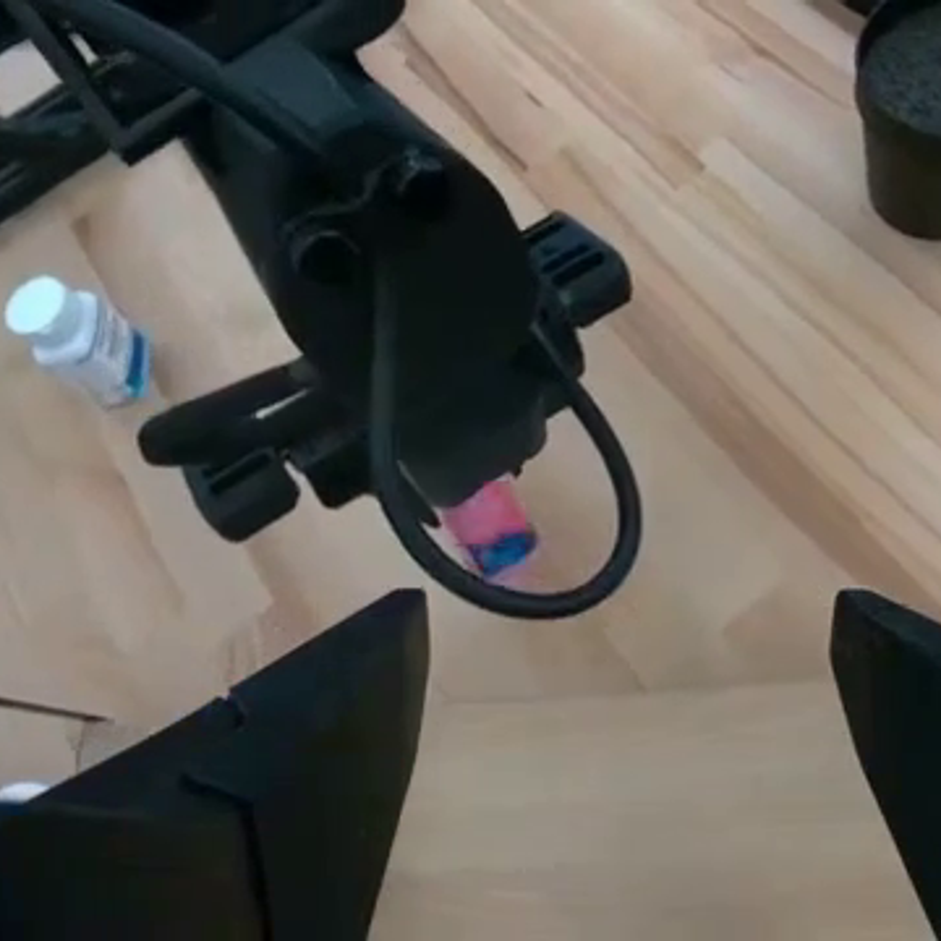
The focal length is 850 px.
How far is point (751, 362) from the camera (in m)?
0.48
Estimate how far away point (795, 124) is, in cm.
54.5
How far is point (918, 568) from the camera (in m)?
0.42
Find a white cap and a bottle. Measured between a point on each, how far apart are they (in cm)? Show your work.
White cap: at (40, 312), depth ≈ 49.0 cm
Bottle: at (87, 343), depth ≈ 50.7 cm
Offset across the image ≈ 2.4 cm
Depth offset = 50.7 - 49.0 = 1.7 cm
Distance = sqrt(offset across the image^2 + depth offset^2) = sqrt(2.4^2 + 1.7^2) = 2.9 cm
